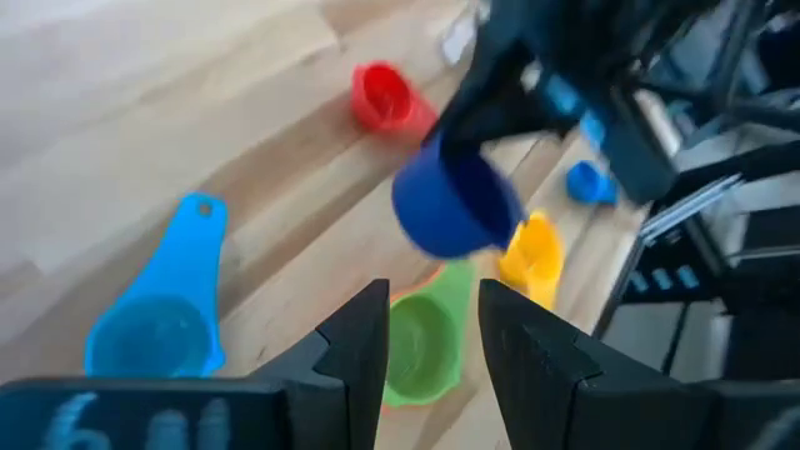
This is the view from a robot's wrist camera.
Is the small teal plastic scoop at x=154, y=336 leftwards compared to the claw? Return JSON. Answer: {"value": true}
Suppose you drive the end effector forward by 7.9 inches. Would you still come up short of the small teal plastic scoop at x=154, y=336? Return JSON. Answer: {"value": false}
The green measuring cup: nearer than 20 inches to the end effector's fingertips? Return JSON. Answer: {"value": true}
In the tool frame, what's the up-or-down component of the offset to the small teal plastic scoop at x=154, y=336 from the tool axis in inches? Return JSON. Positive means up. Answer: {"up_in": -3.7}
